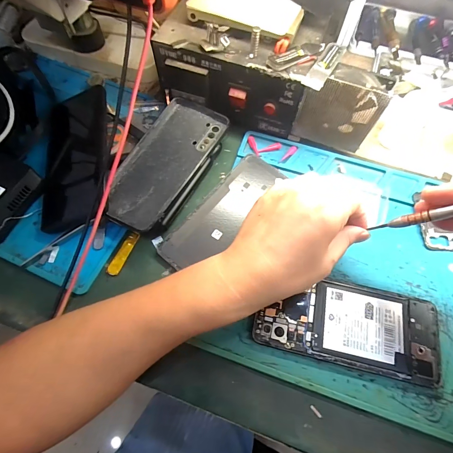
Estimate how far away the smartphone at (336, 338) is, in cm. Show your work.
Opposite edges: (255, 314), (440, 360)
Real span parallel to the image plane ~ 17.0 cm
Span in the image = sqrt((440 - 255)**2 + (360 - 314)**2) = 191 px
Focal length ~ 290 px
Distance from the camera = focal length * real span / span in the image = 290 * 17.0 / 191 = 25.8 cm
